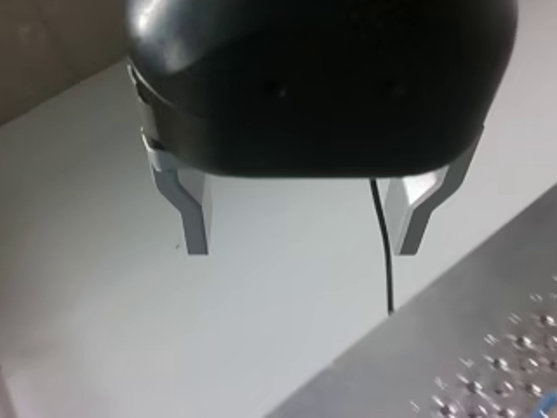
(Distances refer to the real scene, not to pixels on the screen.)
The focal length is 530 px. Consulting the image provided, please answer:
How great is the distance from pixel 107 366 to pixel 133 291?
0.208 metres

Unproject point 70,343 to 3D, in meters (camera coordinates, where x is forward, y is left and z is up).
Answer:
(1.238, 0.495, -0.321)

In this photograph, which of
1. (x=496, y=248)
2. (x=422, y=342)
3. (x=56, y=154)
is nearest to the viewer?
(x=422, y=342)

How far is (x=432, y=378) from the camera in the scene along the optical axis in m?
0.292

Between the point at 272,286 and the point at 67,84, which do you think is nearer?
the point at 272,286

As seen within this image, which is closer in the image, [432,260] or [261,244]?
[432,260]

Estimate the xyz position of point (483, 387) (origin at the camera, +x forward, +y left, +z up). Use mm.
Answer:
(283, -109, -95)

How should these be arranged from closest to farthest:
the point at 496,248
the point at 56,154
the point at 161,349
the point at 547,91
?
1. the point at 496,248
2. the point at 161,349
3. the point at 547,91
4. the point at 56,154

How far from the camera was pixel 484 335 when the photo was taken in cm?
30.5

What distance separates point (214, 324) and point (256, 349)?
12.4cm

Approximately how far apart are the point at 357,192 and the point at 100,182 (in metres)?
0.834

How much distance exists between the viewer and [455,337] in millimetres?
307

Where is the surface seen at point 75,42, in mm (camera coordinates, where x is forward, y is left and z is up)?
(2133, 817, 669)

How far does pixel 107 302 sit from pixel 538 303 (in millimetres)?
1170

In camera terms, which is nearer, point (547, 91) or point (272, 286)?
point (272, 286)

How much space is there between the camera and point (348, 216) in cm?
134.9

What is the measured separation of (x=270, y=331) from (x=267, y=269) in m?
0.178

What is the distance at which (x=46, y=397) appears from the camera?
114.3 centimetres

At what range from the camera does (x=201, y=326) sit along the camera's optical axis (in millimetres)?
1199

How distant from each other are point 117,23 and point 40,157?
0.693 m

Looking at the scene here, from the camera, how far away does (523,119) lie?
147.1 cm

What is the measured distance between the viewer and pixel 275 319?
1169 mm

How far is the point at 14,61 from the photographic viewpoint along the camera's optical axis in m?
2.027
